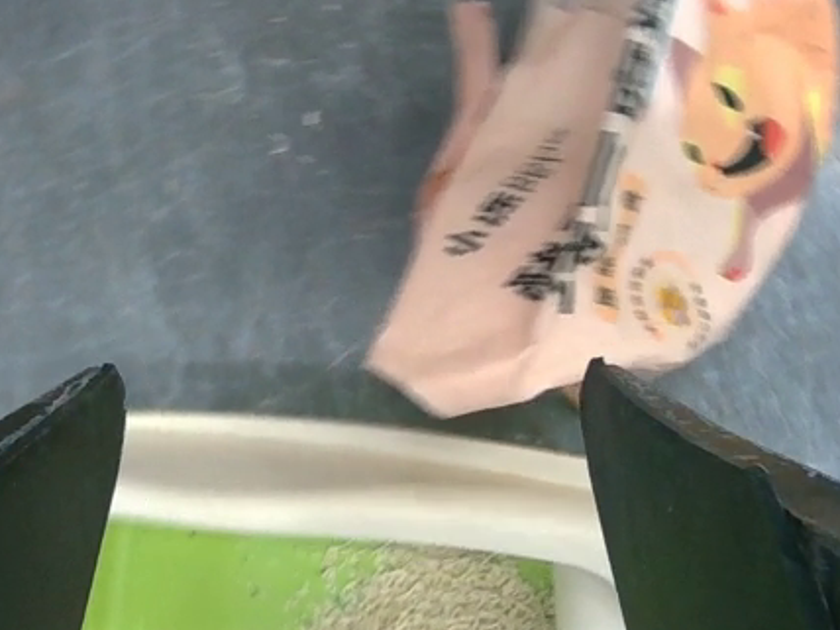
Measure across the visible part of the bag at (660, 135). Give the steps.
True size: about 14.9 cm
Edges: (455, 86), (816, 172)
Size in pixels = sqrt((816 - 455)^2 + (172 - 86)^2) = 371 px
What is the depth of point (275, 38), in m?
0.489
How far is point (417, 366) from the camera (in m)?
0.271
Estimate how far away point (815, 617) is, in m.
0.074
